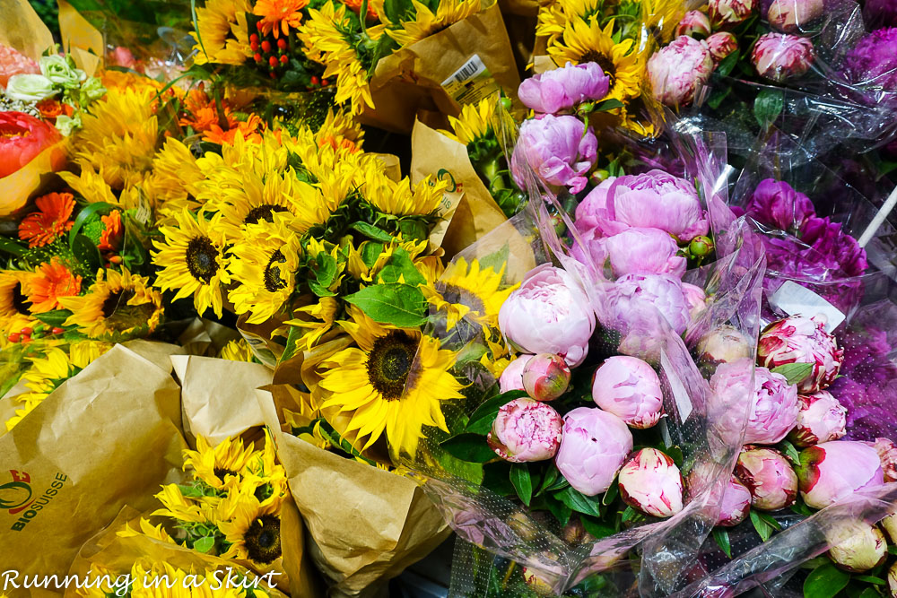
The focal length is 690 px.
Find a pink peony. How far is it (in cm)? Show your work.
Location: (549, 315)
Endpoints: (519, 287), (587, 351)
Apparent size = sqrt((587 - 519)^2 + (351 - 287)^2) = 93 px
True size ≈ 7.1 cm
Distance from the camera = focal length * true size / apparent size = 690 * 7.1 / 93 = 52.7 cm
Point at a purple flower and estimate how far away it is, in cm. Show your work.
Location: (564, 88)
Endpoints: (518, 97), (608, 78)
Apparent size = sqrt((608 - 518)^2 + (97 - 78)^2) = 92 px
True size ≈ 9.2 cm
Distance from the camera = focal length * true size / apparent size = 690 * 9.2 / 92 = 69.0 cm
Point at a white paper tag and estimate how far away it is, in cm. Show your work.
Location: (805, 304)
Endpoints: (774, 292), (843, 320)
Apparent size = sqrt((843 - 774)^2 + (320 - 292)^2) = 74 px
True size ≈ 6.7 cm
Distance from the camera = focal length * true size / apparent size = 690 * 6.7 / 74 = 62.5 cm
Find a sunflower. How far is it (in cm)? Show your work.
Location: (388, 382)
Endpoints: (340, 325), (446, 427)
Apparent size = sqrt((446 - 340)^2 + (427 - 325)^2) = 147 px
True size ≈ 13.3 cm
Distance from the camera = focal length * true size / apparent size = 690 * 13.3 / 147 = 62.4 cm
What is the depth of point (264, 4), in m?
0.805
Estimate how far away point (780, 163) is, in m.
0.671
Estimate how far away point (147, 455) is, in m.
0.794
